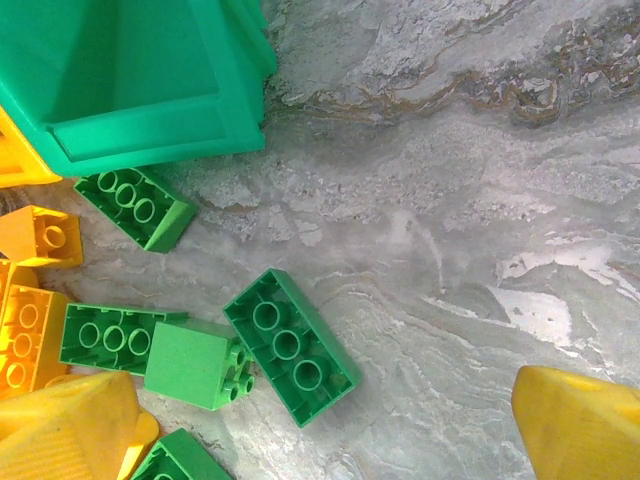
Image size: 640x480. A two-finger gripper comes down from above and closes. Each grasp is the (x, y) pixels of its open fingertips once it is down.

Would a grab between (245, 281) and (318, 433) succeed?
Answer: Yes

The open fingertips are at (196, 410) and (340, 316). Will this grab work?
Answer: Yes

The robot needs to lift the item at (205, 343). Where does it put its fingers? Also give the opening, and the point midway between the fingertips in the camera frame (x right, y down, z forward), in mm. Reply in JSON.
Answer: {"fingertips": [[237, 283], [286, 425]], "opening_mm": 72, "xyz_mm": [-30, 55, 191]}

